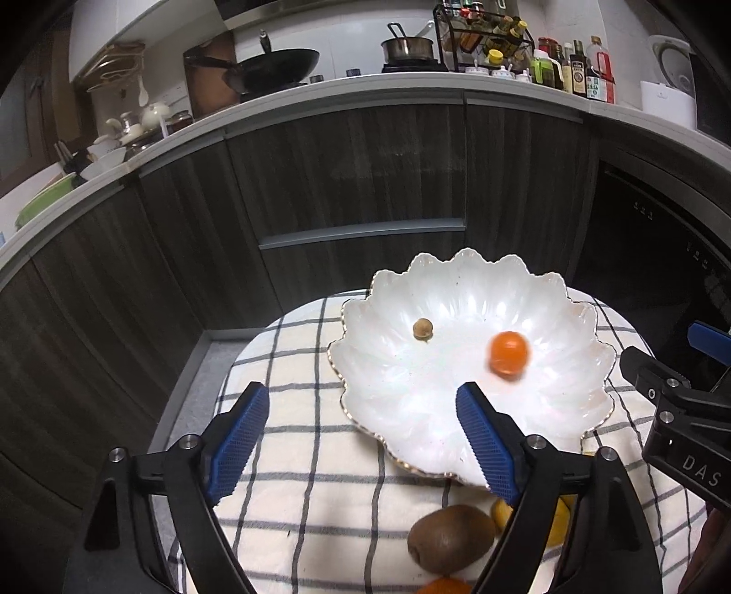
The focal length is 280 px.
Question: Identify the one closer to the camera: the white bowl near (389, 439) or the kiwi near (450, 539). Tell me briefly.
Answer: It looks like the kiwi is nearer.

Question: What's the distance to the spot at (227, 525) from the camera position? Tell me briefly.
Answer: 7.2 in, roughly.

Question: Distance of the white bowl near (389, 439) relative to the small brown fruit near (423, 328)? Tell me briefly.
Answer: That's roughly 5.7 in.

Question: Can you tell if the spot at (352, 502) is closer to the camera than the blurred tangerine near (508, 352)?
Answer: Yes.

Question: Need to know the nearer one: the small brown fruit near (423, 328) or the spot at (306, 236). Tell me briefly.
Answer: The small brown fruit near (423, 328), by the look of it.

